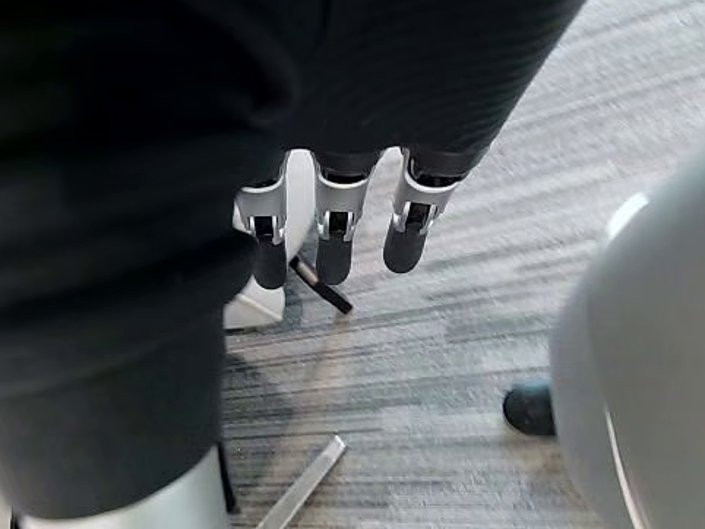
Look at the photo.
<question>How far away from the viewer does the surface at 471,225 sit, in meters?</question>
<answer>Around 0.63 meters</answer>
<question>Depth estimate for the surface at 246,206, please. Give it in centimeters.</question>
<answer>Around 15 centimeters</answer>
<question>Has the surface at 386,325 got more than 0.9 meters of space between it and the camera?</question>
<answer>No</answer>
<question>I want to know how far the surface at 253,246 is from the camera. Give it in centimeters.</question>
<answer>Around 6 centimeters</answer>
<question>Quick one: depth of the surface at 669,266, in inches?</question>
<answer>Around 7 inches</answer>
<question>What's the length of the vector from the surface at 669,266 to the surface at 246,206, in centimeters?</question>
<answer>Around 16 centimeters</answer>
